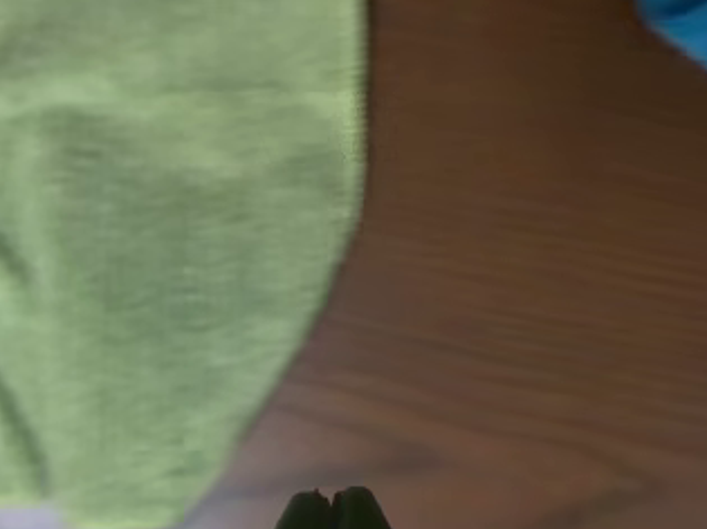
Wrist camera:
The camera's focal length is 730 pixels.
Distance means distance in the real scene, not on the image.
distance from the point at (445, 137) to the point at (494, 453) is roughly 12.3 centimetres
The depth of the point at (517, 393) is 28.2 centimetres.
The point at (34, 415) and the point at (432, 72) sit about 19.3 centimetres from each other.
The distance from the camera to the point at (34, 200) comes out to 25.4 centimetres.
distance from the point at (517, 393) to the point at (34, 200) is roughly 19.2 centimetres
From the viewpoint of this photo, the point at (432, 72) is 26.2 centimetres away.
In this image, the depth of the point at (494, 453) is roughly 28.5 centimetres.
